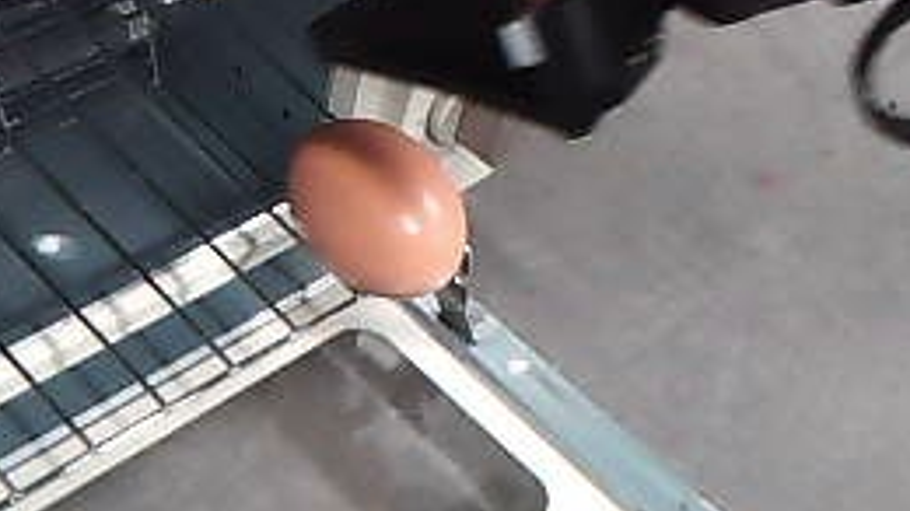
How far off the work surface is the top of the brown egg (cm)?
12.5 cm
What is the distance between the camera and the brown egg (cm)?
41.5 cm
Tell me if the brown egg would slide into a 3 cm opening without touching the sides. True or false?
False
